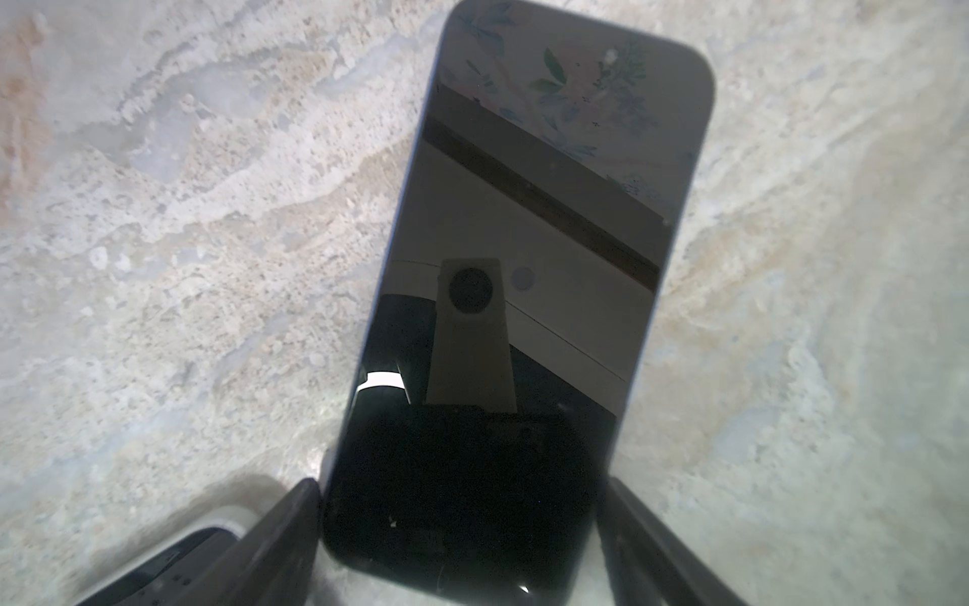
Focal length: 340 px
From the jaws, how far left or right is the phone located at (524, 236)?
right 1.8 cm
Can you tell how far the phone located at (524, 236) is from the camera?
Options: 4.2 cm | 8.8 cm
8.8 cm
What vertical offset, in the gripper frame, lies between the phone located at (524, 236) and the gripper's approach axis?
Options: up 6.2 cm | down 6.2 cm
up 6.2 cm
